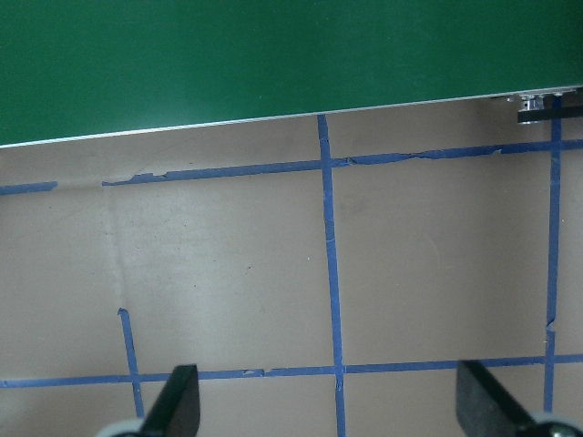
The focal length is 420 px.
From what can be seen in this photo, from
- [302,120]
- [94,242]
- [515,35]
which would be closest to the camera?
[515,35]

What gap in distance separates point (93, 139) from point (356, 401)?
42.4 cm

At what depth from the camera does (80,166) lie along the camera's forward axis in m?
0.469

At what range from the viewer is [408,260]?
46.8 cm

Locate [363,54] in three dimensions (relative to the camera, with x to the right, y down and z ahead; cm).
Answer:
(6.0, -14.1, 36.3)

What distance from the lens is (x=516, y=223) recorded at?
0.454m

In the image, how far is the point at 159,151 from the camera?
462 millimetres

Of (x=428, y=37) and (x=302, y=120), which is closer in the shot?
(x=428, y=37)

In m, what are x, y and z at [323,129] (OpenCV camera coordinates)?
(0.032, -0.094, 0.448)

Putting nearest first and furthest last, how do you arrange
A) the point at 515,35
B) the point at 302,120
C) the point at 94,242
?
the point at 515,35 → the point at 302,120 → the point at 94,242

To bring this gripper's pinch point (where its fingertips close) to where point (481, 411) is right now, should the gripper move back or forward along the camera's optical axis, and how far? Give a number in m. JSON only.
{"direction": "back", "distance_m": 0.035}

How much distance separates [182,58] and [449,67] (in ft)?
0.759

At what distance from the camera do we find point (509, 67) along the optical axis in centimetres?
35.8

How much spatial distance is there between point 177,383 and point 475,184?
0.402 metres

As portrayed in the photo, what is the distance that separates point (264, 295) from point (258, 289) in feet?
0.034

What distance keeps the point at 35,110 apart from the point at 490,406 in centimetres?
42.6

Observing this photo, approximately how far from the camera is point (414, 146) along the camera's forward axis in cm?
44.6

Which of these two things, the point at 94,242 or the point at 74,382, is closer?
the point at 94,242

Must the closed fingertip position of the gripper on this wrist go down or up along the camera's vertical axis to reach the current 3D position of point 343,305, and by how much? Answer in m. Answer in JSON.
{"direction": "down", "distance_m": 0.041}

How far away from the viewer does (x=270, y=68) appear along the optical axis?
1.214ft

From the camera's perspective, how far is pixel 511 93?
0.363 meters

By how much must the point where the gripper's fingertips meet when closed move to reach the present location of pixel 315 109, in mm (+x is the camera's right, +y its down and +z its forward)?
(8, -153, 212)

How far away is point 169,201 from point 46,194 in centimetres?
14.1

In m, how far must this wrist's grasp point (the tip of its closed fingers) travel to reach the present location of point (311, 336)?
0.339

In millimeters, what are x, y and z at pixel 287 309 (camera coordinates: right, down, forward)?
(-7, 105, 485)

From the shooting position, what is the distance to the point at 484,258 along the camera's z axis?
1.516ft

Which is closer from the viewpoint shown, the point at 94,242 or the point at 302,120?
the point at 302,120
